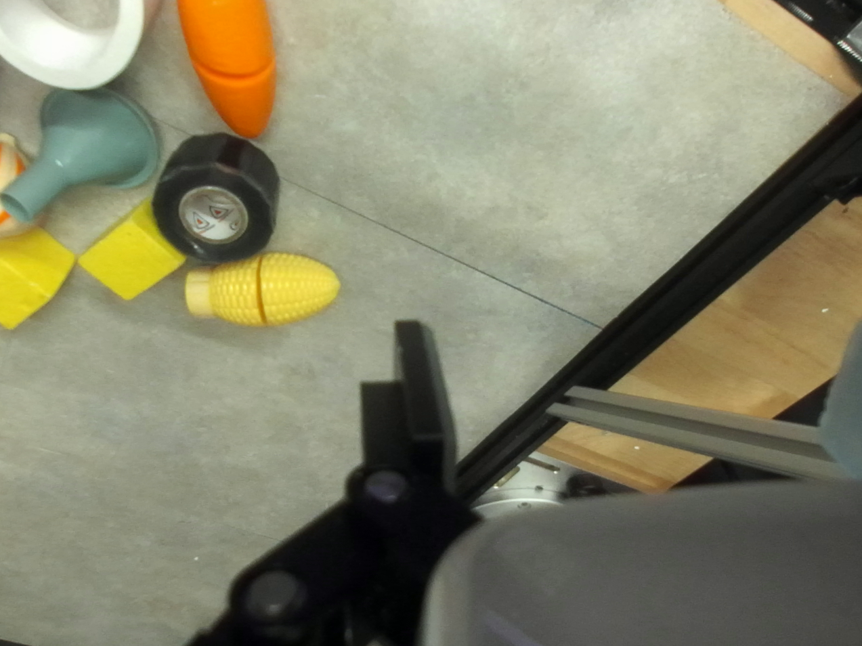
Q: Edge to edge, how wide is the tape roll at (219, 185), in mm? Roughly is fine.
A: 54 millimeters
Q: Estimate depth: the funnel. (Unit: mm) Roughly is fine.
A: 323 millimeters
